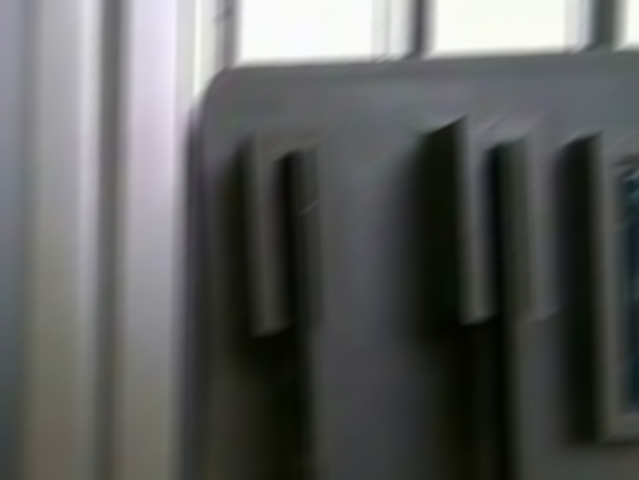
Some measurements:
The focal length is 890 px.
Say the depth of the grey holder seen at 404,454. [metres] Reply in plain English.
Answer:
0.175 m.
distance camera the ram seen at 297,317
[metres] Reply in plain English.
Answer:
0.151 m or so.
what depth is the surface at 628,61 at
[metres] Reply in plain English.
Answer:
Looks like 0.181 m.
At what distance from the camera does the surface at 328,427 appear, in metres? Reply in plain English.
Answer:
0.173 m, roughly.
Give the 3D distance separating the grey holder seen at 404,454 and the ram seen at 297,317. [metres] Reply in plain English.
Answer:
I'd say 0.043 m.
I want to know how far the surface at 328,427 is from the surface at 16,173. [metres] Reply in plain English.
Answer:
Around 0.081 m, point to point.
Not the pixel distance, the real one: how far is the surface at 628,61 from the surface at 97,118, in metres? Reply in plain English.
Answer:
Approximately 0.106 m.
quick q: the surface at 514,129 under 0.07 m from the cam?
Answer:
No
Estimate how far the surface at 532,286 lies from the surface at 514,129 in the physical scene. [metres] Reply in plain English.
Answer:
0.027 m or so.
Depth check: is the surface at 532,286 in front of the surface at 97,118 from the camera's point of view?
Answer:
Yes
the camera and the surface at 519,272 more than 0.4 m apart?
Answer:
No
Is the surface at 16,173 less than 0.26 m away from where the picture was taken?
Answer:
Yes
